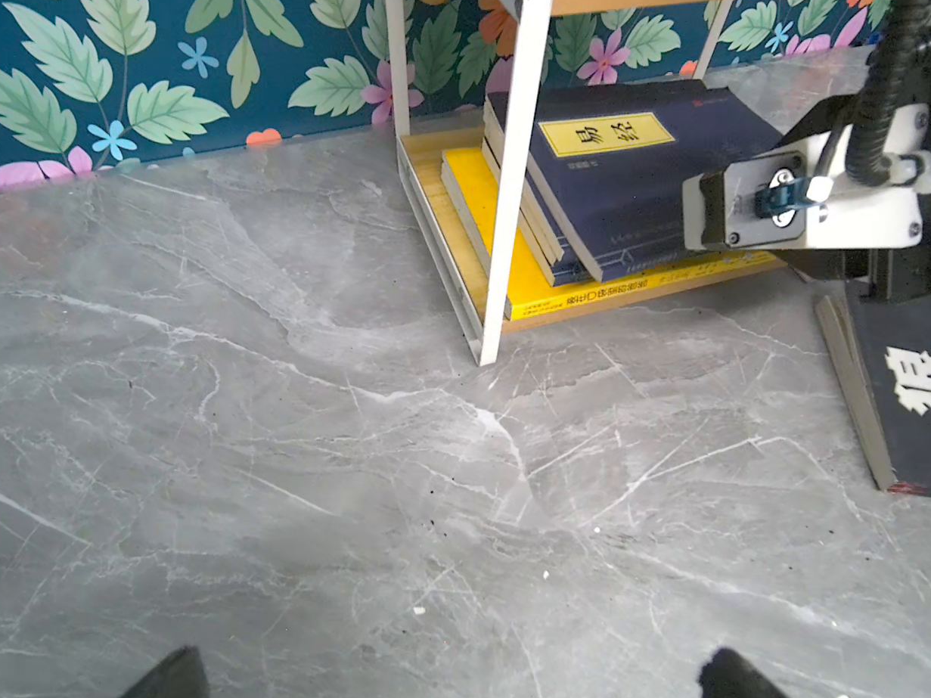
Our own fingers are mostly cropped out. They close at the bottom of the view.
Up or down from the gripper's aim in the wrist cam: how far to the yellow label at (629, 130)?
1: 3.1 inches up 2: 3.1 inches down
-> 1
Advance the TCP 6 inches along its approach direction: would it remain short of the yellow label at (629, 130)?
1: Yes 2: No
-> 1
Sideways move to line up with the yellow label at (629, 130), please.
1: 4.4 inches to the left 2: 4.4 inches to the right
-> 2
